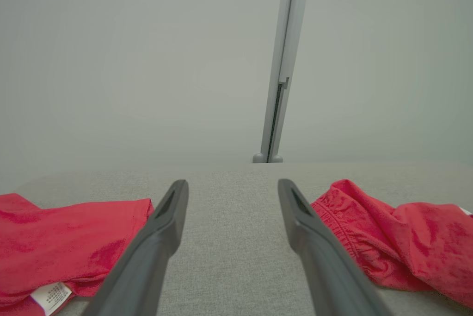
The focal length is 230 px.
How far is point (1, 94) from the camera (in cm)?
59.3
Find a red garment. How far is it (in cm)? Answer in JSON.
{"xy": [421, 247], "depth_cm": 22.5}
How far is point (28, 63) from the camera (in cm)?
57.1
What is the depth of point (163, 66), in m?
0.63
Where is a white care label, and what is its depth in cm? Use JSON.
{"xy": [50, 295], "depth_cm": 19.1}
